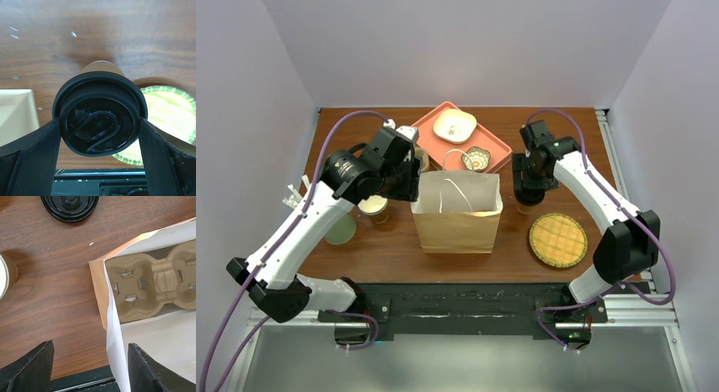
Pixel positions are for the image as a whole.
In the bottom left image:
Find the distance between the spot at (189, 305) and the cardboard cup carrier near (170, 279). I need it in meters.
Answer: 0.053 m
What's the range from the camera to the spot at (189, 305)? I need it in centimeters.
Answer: 35.8 cm
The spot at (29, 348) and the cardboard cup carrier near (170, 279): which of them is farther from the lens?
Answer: the spot at (29, 348)
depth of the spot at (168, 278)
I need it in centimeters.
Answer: 35.3 cm
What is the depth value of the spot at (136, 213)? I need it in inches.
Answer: 15.5 in
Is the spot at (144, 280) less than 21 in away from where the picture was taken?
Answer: yes
